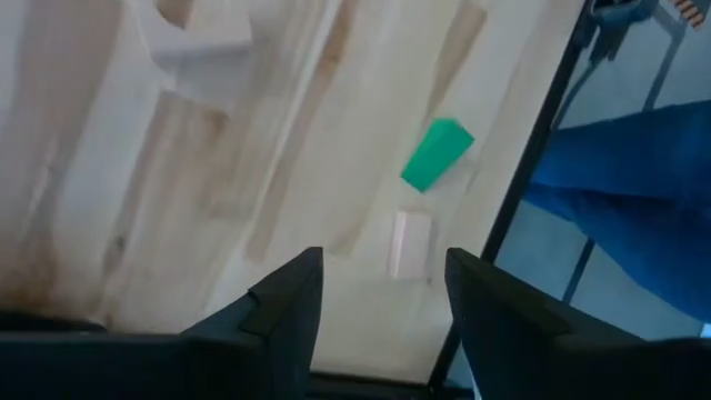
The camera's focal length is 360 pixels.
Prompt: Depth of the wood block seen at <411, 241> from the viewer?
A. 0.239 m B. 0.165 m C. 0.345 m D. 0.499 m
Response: C

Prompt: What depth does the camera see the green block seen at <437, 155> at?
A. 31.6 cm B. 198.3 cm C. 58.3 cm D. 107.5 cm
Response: A

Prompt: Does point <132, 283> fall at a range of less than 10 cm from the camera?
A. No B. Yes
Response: A

